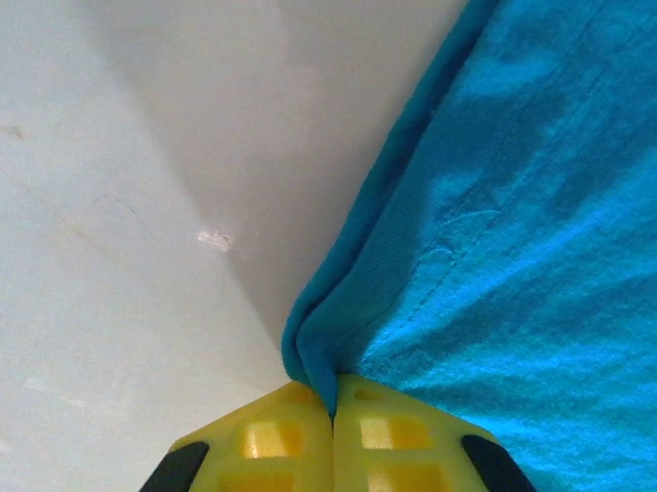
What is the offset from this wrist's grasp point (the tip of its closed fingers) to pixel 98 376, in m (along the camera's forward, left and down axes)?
(0.004, 0.058, -0.003)

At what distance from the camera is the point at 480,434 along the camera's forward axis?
0.06 metres

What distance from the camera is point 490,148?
2.66 inches

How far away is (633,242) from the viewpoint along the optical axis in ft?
0.24

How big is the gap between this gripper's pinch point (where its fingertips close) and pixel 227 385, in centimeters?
2.6

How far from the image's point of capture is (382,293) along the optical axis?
8.1cm

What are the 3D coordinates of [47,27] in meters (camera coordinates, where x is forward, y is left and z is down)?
(0.063, 0.044, -0.034)

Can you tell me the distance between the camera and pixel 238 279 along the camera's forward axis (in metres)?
0.08

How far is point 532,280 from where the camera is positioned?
0.08 meters

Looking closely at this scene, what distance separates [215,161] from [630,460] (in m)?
0.13

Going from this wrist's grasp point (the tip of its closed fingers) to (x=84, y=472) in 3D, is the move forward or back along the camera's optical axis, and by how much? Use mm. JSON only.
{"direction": "forward", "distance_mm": 22}

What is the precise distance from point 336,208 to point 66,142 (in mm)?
49

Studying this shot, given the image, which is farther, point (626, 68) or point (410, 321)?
point (410, 321)

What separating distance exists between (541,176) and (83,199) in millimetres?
83

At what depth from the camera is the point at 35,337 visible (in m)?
0.09

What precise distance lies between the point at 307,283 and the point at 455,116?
0.132ft

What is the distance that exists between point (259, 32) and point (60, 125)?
0.04m

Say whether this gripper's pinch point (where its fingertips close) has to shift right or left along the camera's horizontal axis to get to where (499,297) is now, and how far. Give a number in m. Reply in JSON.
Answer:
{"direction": "right", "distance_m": 0.033}

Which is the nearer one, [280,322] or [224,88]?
[224,88]

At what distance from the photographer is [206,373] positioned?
0.09m

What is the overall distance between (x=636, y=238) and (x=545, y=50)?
40 mm

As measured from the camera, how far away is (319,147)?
2.66 inches

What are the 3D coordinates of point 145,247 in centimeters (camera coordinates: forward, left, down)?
(7.9, 3.6, 0.0)

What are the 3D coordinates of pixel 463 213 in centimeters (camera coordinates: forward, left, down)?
(7.3, -2.4, -0.6)

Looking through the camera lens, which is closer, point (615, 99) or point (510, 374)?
point (615, 99)
